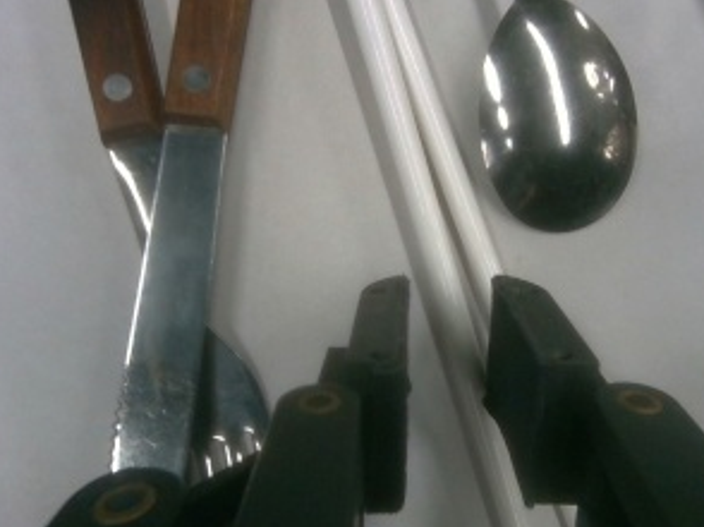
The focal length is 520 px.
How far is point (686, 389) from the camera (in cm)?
12.1
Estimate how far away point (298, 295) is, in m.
0.117
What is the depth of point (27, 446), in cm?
10.8
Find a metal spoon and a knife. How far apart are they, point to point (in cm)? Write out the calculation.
Metal spoon: at (556, 113), depth ~ 11.6 cm
Knife: at (166, 293), depth ~ 10.7 cm
Offset across the image ~ 9.2 cm
Depth offset = 11.6 - 10.7 = 0.9 cm
Distance = sqrt(offset across the image**2 + depth offset**2) = sqrt(9.2**2 + 0.9**2) = 9.2 cm
